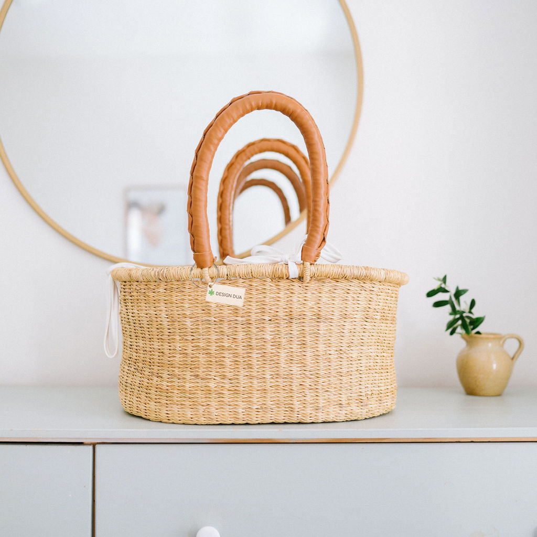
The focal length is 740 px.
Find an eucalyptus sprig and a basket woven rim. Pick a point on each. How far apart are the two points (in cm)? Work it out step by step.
Eucalyptus sprig: at (456, 309), depth ≈ 136.9 cm
Basket woven rim: at (259, 274), depth ≈ 101.2 cm
Offset in the image plane ≈ 36.6 cm
Depth offset = 136.9 − 101.2 = 35.7 cm
Distance = √(offset in the image plane² + depth offset²) = √(36.6² + 35.7²) = 51.1 cm
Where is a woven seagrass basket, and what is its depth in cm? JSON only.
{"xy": [272, 322], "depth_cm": 102.4}
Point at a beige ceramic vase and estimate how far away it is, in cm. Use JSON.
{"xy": [486, 363], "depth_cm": 127.8}
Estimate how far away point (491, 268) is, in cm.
147.5
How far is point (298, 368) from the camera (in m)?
1.02
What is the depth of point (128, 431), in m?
0.99
